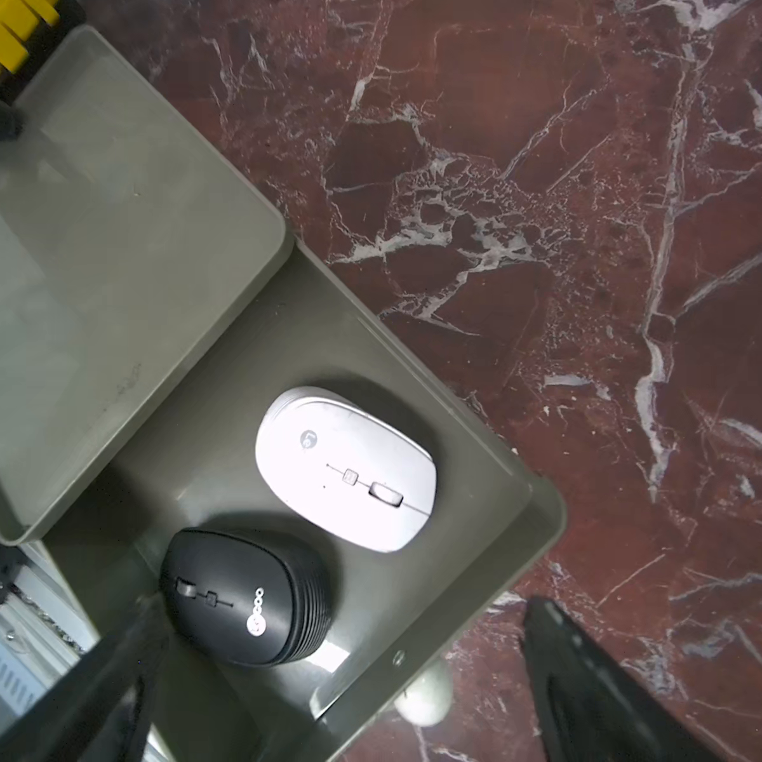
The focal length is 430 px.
Give me the fingertip distance to the white mouse near (345, 469). (in cm) Round it.
=> ~11 centimetres
